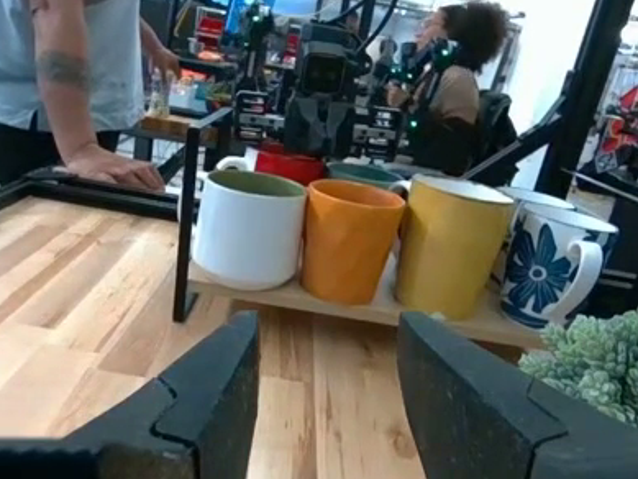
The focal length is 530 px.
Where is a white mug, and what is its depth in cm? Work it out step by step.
Position in the image: (253, 200)
Endpoints: (194, 225), (300, 237)
Apparent size = √((300 - 194)² + (237 - 225)²) = 107 px
Real size ≈ 9.7 cm
Depth = focal length · real size / apparent size = 530 · 9.7 / 107 = 48.0 cm
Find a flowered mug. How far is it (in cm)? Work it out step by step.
Position in the image: (563, 241)
Endpoints: (508, 254), (595, 283)
Apparent size = √((595 - 508)² + (283 - 254)²) = 92 px
Real size ≈ 8.0 cm
Depth = focal length · real size / apparent size = 530 · 8.0 / 92 = 46.1 cm
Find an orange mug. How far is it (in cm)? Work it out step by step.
Position in the image: (355, 212)
Endpoints: (305, 236), (389, 250)
Apparent size = √((389 - 305)² + (250 - 236)²) = 85 px
Real size ≈ 7.6 cm
Depth = focal length · real size / apparent size = 530 · 7.6 / 85 = 47.4 cm
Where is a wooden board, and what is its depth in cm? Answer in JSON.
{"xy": [5, 332], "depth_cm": 43.3}
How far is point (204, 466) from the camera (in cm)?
6.1
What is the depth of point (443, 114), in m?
1.923
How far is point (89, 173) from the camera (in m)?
0.855
